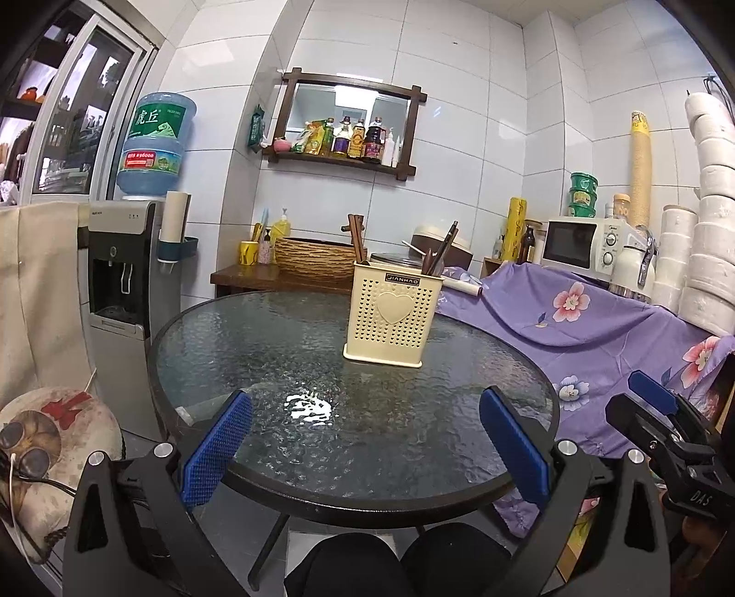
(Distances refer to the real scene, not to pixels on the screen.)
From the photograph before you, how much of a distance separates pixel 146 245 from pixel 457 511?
3.240 feet

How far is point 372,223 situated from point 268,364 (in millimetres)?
1140

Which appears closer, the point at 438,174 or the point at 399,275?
the point at 399,275

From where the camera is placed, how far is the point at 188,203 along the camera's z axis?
73.7 centimetres

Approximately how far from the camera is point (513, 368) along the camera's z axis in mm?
514

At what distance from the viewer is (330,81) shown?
1.106 metres

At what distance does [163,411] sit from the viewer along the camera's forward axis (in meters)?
0.234

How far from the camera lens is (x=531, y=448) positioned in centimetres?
7.0

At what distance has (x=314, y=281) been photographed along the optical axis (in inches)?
40.73

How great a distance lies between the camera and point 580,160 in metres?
1.016

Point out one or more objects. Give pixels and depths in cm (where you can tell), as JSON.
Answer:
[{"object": "purple flowered cloth", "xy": [597, 331], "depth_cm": 64.3}, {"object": "round glass table", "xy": [257, 349]}, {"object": "cream perforated utensil holder", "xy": [393, 315], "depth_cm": 43.8}, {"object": "microwave", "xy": [584, 244], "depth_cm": 85.9}, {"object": "water dispenser", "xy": [124, 276]}, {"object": "woven basket", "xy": [317, 257], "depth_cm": 98.4}]

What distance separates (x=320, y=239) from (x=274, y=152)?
1.679ft

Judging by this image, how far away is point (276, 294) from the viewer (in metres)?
0.783

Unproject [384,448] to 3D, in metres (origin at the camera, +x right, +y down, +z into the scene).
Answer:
(0.018, 0.143, 0.264)

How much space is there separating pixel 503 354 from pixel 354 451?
473 mm

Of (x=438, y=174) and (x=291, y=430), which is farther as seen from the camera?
(x=438, y=174)

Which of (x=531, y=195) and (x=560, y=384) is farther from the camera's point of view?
(x=531, y=195)

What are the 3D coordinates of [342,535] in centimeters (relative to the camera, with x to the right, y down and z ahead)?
(-3.4, 31.7, 30.0)
